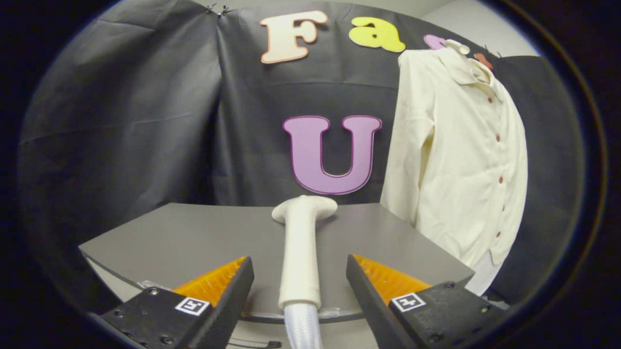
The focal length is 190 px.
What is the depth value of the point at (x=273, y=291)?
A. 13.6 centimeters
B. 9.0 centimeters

A.

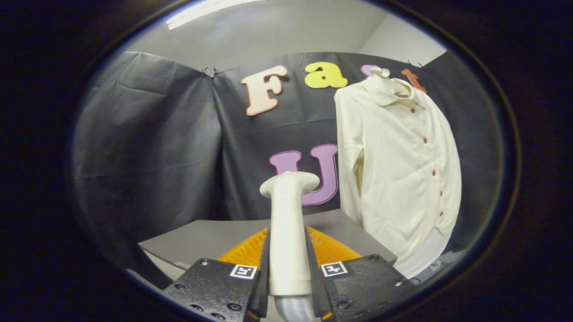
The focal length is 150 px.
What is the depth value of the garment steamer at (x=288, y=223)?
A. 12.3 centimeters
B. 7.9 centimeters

A.

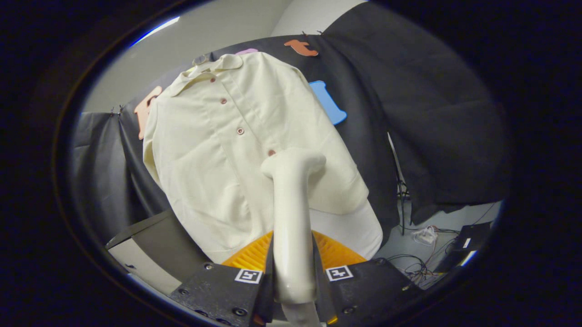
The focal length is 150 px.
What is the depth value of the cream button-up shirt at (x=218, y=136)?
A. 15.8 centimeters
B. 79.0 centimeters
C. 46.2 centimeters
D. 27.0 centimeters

D.

